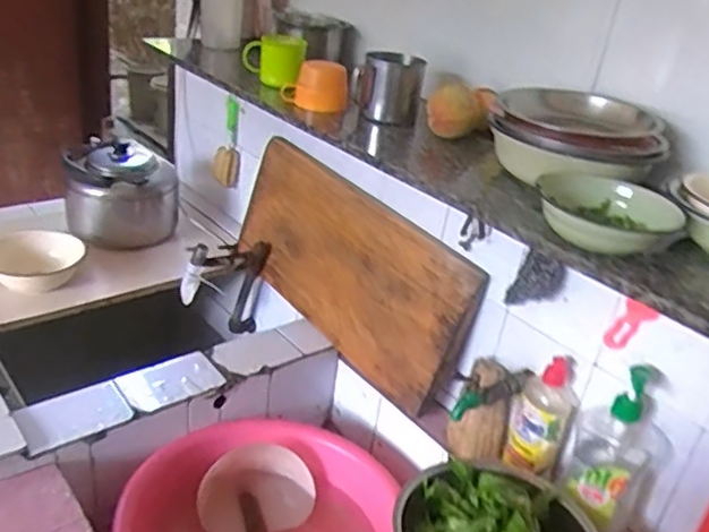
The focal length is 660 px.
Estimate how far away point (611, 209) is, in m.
0.675
